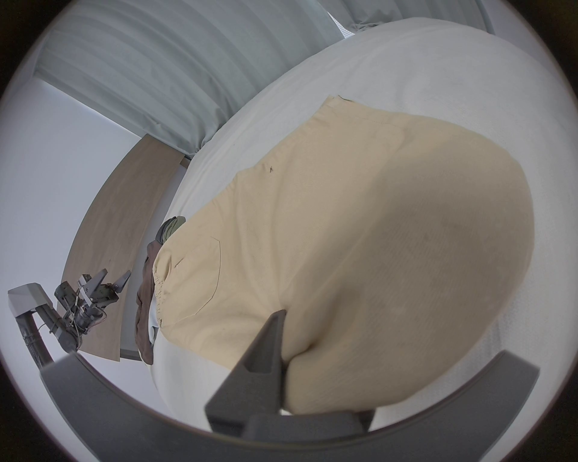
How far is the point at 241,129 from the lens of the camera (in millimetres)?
483

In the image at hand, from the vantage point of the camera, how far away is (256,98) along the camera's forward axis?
719mm

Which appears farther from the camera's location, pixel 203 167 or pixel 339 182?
pixel 203 167

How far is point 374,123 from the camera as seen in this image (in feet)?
0.457

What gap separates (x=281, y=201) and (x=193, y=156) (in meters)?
1.376

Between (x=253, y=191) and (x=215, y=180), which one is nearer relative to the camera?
(x=253, y=191)

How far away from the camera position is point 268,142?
272 mm

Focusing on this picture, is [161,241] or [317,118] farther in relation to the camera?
[161,241]

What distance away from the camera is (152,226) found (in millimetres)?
786

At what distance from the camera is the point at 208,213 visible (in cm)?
23.1

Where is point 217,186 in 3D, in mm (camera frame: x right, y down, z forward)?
(-174, -113, 358)

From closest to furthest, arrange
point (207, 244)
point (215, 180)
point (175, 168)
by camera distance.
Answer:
point (207, 244) → point (215, 180) → point (175, 168)

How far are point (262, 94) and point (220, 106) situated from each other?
0.410 meters

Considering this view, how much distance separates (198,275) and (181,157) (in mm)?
1316

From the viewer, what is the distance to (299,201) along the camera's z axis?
0.163 metres

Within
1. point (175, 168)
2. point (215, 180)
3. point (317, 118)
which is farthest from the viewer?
point (175, 168)

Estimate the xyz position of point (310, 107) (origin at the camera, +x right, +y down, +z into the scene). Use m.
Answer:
(0.041, -0.227, 0.236)

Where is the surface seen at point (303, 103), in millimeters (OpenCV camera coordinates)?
(31, -263, 265)

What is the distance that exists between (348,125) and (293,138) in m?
0.089

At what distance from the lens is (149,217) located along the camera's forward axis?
0.781 metres

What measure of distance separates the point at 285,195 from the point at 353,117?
0.136m

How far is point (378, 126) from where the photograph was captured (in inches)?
5.30

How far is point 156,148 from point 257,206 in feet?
4.504
